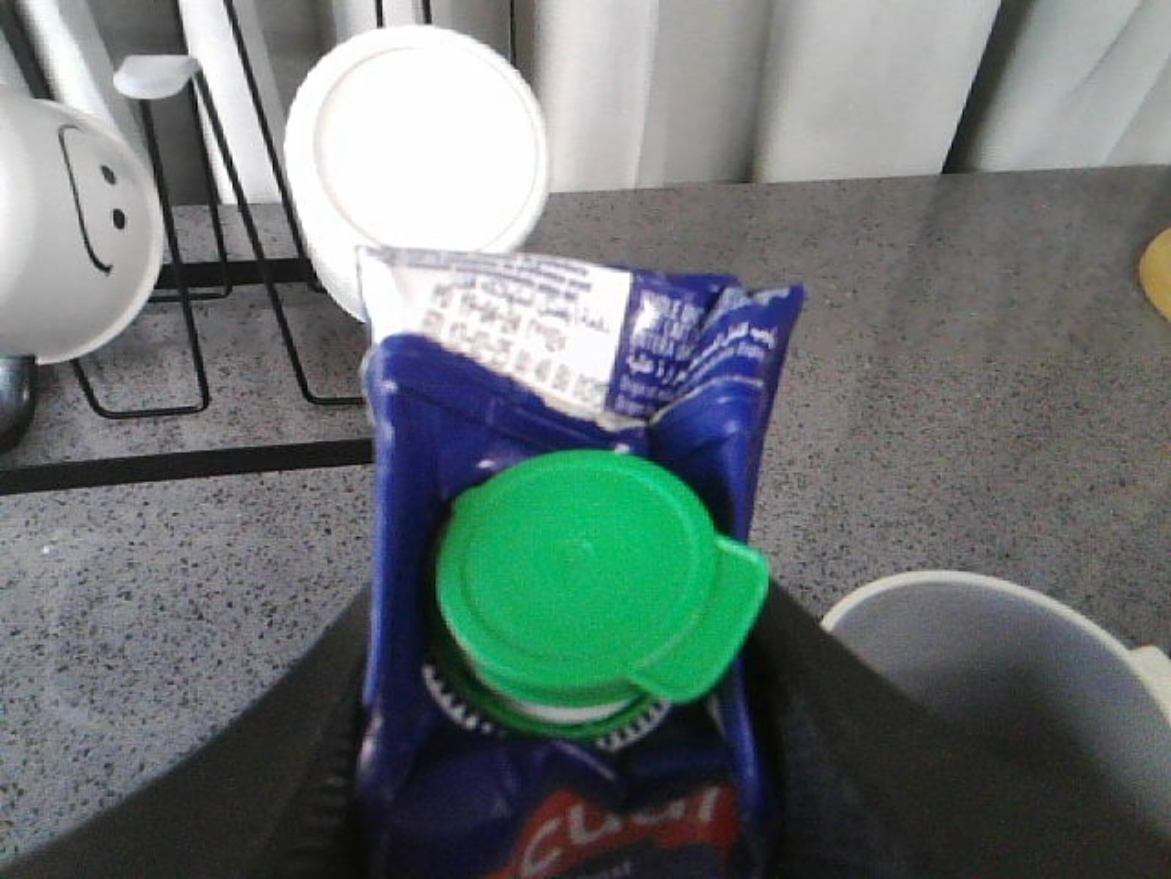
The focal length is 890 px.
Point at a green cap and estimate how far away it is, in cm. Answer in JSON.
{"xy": [591, 585], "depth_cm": 8.5}
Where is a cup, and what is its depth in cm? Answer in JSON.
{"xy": [1010, 667], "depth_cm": 22.5}
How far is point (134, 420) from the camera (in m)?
0.368
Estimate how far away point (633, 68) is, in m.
0.461
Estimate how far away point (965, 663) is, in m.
0.230
